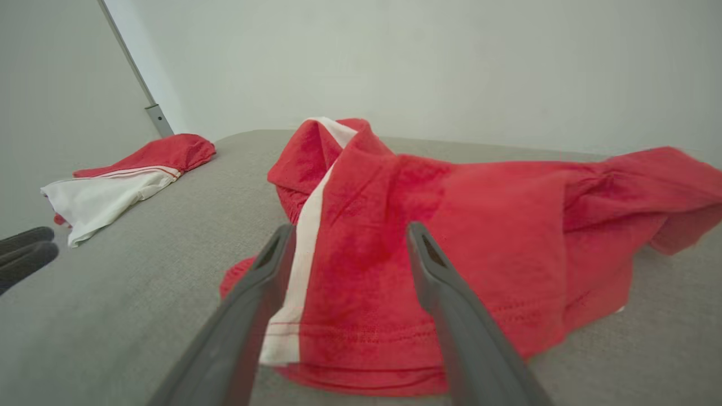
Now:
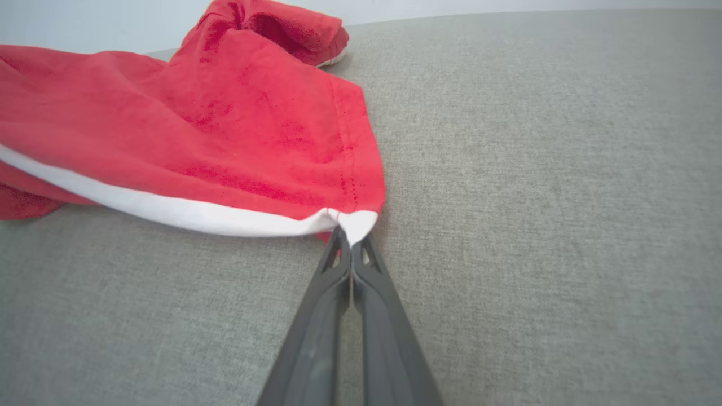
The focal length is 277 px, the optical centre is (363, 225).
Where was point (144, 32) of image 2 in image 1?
[305, 107]
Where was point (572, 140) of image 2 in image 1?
out of view
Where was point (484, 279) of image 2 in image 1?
out of view
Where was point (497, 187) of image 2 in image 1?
out of view
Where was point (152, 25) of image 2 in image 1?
[313, 102]
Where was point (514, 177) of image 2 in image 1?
out of view
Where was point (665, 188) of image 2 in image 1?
out of view
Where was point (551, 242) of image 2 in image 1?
out of view
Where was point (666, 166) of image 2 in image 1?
out of view
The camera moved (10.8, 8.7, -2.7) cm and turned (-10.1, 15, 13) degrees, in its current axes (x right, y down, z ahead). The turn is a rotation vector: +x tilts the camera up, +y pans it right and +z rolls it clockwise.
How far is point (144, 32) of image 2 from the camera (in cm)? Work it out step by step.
Same point in image 1: (305, 107)
Lens distortion: too large to triangulate
Depth ≈ 59.7 cm
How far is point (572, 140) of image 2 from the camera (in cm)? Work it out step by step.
Same point in image 1: out of view, so can't triangulate
Depth ≈ 14.0 cm
